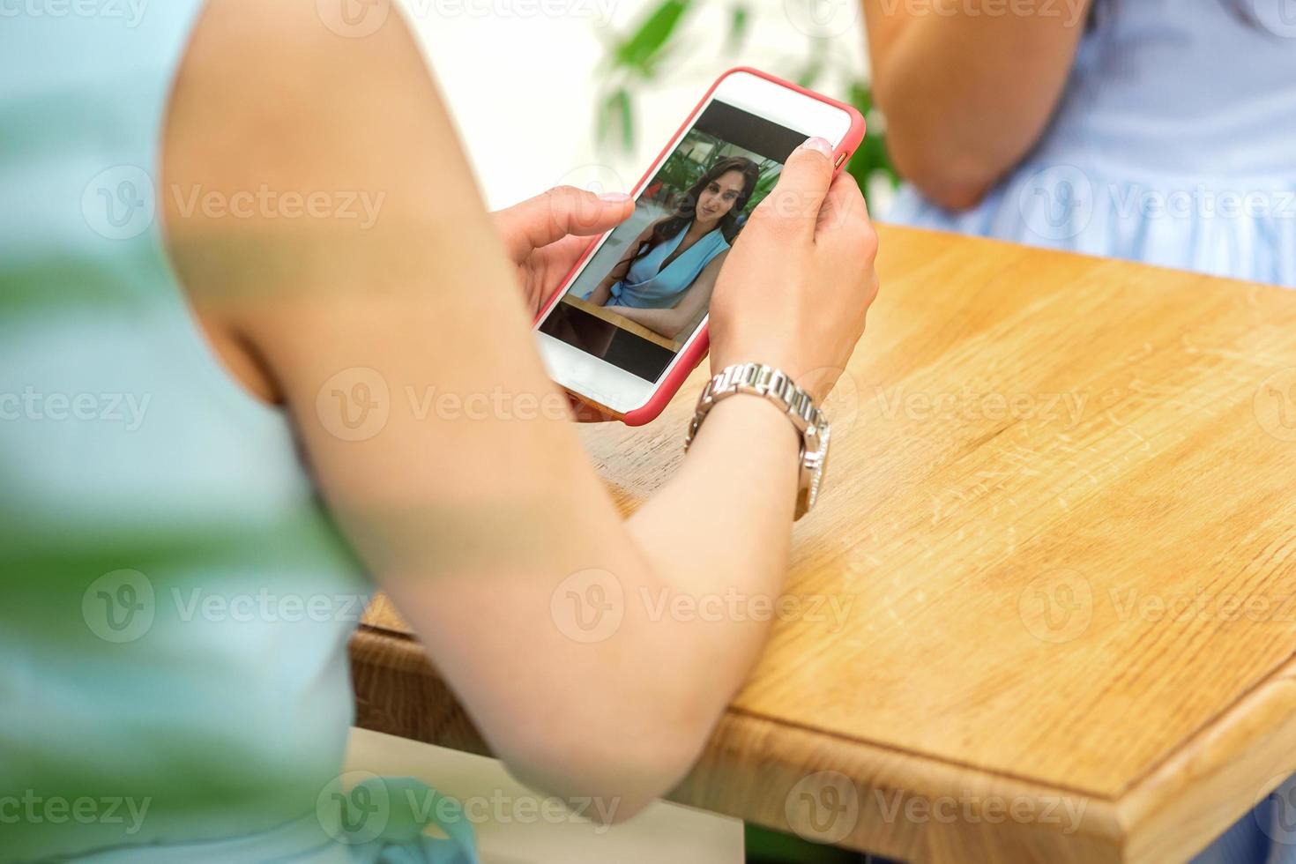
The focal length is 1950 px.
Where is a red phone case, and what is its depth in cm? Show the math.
Location: (702, 336)
Edges: (608, 411), (794, 85)
Size in the image = √((794 - 608)² + (411 - 85)²) = 375 px
Actual size ≈ 13.5 cm
Distance = focal length · actual size / size in the image = 1950 · 13.5 / 375 = 70.2 cm
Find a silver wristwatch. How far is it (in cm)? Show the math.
Location: (788, 405)
Edges: (723, 369), (826, 466)
Size in the image = √((826 - 723)² + (466 - 369)²) = 141 px
Actual size ≈ 4.6 cm
Distance = focal length · actual size / size in the image = 1950 · 4.6 / 141 = 63.6 cm
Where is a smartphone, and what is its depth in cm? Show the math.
Location: (678, 243)
Edges: (574, 394), (789, 83)
Size in the image = √((789 - 574)² + (394 - 83)²) = 378 px
Actual size ≈ 14.0 cm
Distance = focal length · actual size / size in the image = 1950 · 14.0 / 378 = 72.2 cm
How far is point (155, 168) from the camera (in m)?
0.51
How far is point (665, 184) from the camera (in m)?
0.73
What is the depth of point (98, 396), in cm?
53.4
